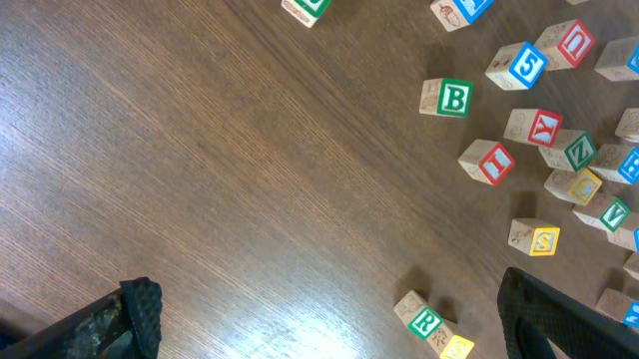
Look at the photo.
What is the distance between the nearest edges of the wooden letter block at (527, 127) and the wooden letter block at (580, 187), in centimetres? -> 5.1 centimeters
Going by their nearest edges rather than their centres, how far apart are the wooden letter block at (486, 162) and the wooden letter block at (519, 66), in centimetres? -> 4.9 centimeters
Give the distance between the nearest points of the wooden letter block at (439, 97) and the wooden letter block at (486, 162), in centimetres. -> 3.9 centimeters
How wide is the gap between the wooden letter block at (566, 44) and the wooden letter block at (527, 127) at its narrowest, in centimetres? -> 4.0 centimeters
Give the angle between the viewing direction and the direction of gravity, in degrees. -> 17 deg
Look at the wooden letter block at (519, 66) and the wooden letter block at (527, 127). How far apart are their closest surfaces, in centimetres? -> 2.1 centimeters
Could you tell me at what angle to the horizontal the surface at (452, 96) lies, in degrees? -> 1 deg
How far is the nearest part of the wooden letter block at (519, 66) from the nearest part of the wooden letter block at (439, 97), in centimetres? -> 3.4 centimeters
